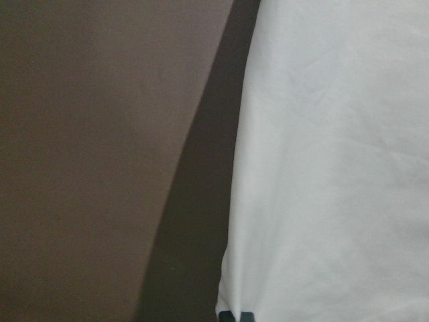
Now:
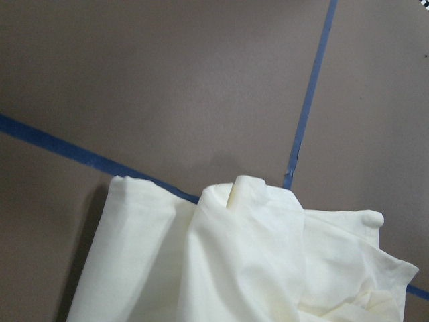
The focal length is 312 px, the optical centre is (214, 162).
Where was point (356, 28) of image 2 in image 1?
out of view
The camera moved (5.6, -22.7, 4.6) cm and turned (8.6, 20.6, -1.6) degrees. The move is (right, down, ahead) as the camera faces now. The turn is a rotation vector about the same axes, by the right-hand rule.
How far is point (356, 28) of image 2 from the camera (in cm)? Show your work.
Match in image 1: out of view, so can't triangulate
Depth by eye ≈ 37.0 cm
